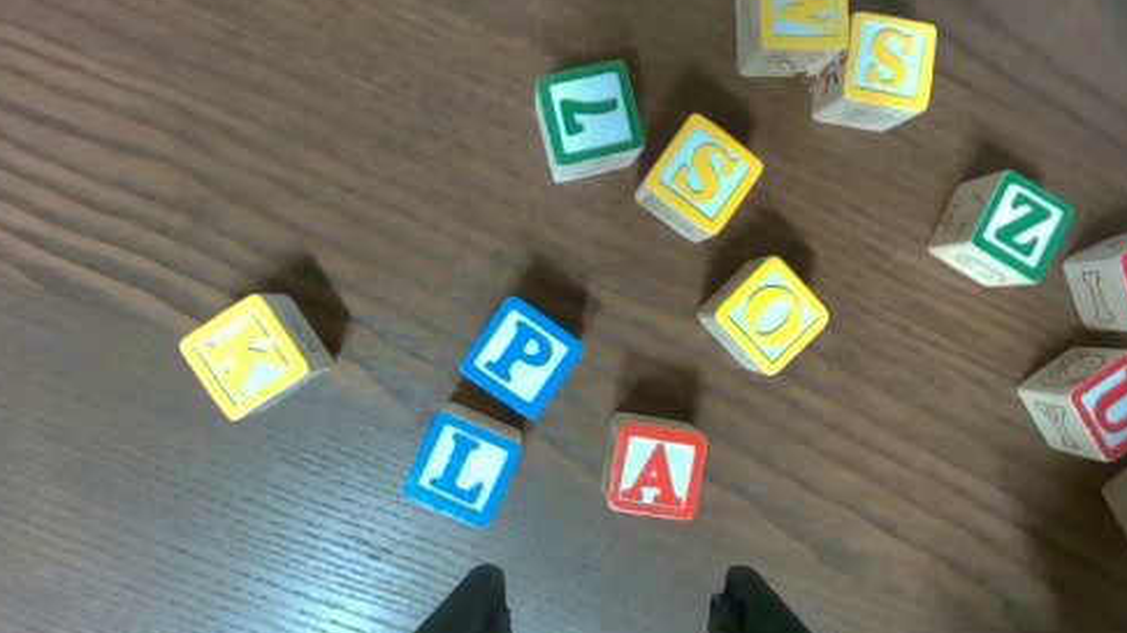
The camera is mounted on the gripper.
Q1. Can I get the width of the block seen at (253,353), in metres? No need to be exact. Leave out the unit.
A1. 0.04

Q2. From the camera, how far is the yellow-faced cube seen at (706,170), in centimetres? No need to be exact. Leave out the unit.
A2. 25

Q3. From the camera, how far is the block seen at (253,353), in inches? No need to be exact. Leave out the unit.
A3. 9

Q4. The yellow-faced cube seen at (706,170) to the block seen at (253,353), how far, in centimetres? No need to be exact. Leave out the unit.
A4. 16

